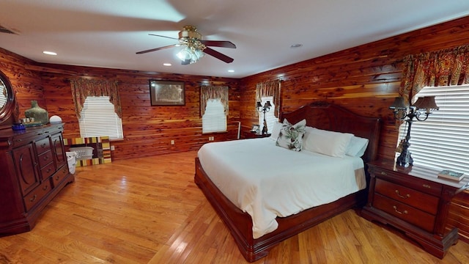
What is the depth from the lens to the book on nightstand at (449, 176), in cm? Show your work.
Edge pixels: (439, 172), (463, 178)
Actual size parallel to the image plane: about 24.5 cm
Size in pixels = sqrt((463 - 439)^2 + (178 - 172)^2) = 25 px
Focal length: about 190 px
Depth = focal length * actual size / size in pixels = 190 * 24.5 / 25 = 186.2 cm
